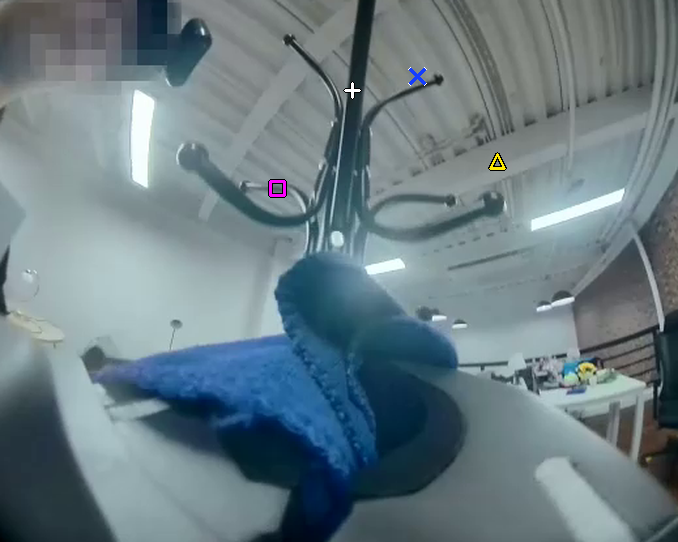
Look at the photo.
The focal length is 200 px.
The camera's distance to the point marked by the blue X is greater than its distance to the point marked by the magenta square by 0.7 m.
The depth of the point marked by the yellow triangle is 1.3 m.
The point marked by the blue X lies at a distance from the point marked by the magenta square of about 1.7 m.
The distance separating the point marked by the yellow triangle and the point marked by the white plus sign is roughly 2.0 m.
